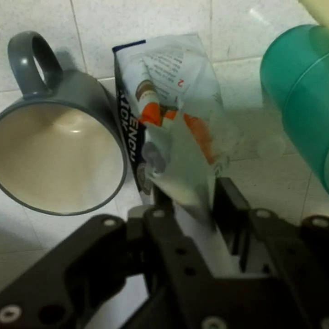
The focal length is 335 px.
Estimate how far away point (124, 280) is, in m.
0.122
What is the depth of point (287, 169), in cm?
35.9
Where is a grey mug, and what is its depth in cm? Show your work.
Pixel: (53, 160)
Endpoints: (41, 212), (77, 70)
Size in the image = sqrt((77 - 41)^2 + (212 - 70)^2) = 146 px
Actual size ≈ 12.1 cm
Depth = focal length * actual size / size in the image = 335 * 12.1 / 146 = 27.8 cm
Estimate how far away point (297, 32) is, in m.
0.264
